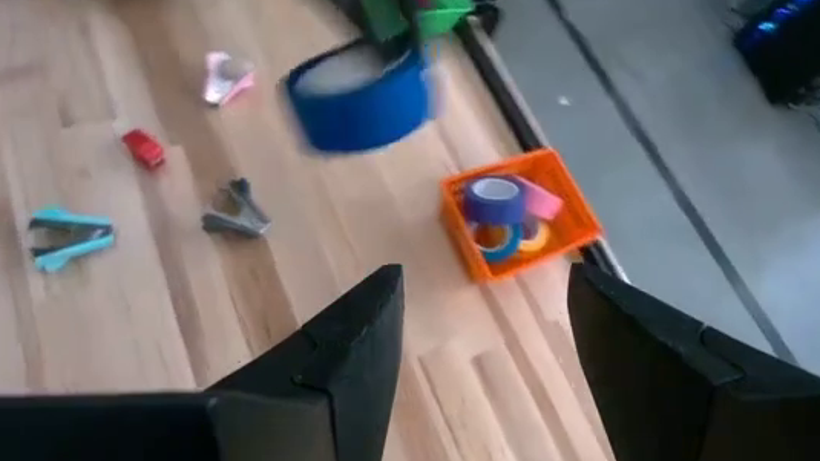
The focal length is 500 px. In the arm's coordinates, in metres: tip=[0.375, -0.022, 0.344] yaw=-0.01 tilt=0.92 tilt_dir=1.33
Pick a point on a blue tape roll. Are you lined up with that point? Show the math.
Blue tape roll: at (360, 118)
Going straight down, the gripper lands at: (334, 430)
Gap right in the image ≈ -0.029 m (measured in the arm's xy plane; from this camera angle, the point appears right of the landing spot)
Gap up in the image ≈ 0.086 m
Image right, in the arm's axes = (cos(yaw), sin(yaw)) = (cos(-0.01), sin(-0.01)) = (1.000, -0.010)
Image up, in the arm's axes = (-sin(yaw), cos(yaw)) = (0.010, 1.000)
Move = gap right · image right + gap up · image up = -0.029 · (1.000, -0.010) + 0.086 · (0.010, 1.000) = (-0.028, 0.086) m
Target = tip + move = (0.375, -0.022) + (-0.028, 0.086) = (0.347, 0.064) m
Distance to move = √((-0.028)² + 0.086²) = 0.090 m
Lined up (within 0.02 m)? 0.090 ≥ 0.02, so no
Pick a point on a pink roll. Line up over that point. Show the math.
Pink roll: at (544, 204)
Going straight down, the gripper lands at: (334, 430)
Gap right in the image ≈ 0.192 m
Gap up in the image ≈ 0.223 m
Image right, in the arm's axes = (cos(yaw), sin(yaw)) = (cos(-0.01), sin(-0.01)) = (1.000, -0.010)
Image up, in the arm's axes = (-sin(yaw), cos(yaw)) = (0.010, 1.000)
Move = gap right · image right + gap up · image up = 0.192 · (1.000, -0.010) + 0.223 · (0.010, 1.000) = (0.194, 0.221) m
Target = tip + move = (0.375, -0.022) + (0.194, 0.221) = (0.569, 0.199) m
Distance to move = √(0.194² + 0.221²) = 0.294 m
Lined up before moving (within 0.02 m)? 0.294 ≥ 0.02, so no
